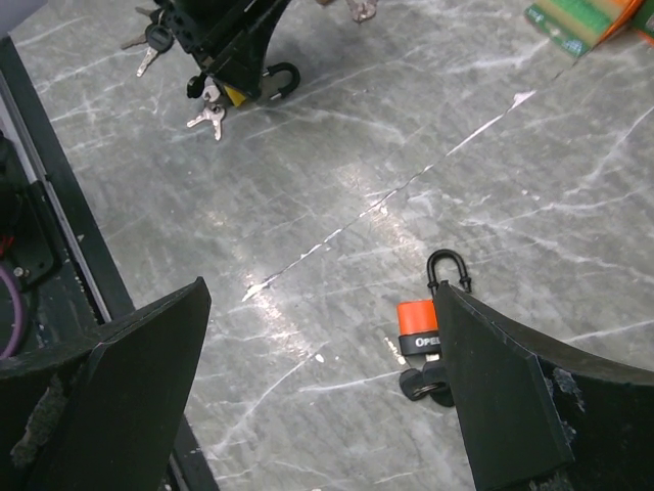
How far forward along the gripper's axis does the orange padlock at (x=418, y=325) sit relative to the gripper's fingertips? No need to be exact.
7 cm
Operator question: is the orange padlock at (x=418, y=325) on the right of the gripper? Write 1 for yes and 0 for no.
1
